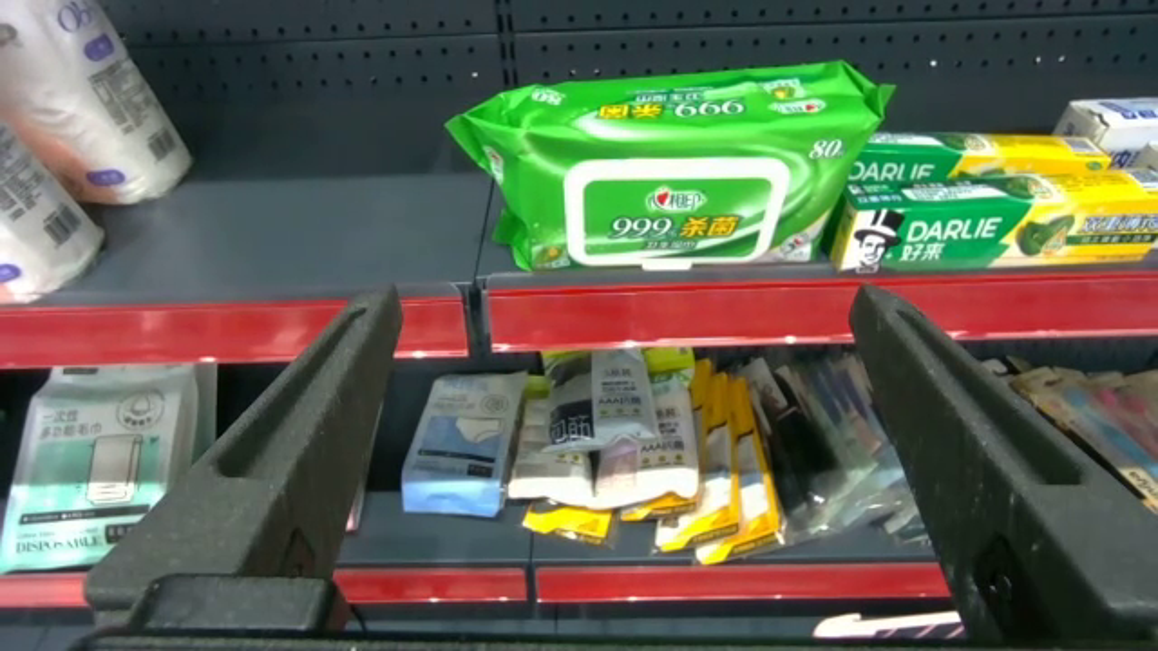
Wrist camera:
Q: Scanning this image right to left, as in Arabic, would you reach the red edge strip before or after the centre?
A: After
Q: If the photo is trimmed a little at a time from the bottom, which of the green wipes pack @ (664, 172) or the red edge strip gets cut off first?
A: The red edge strip
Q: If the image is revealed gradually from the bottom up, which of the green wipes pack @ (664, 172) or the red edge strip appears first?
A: The red edge strip
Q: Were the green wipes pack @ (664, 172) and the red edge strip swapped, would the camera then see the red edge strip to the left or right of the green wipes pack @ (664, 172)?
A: Right
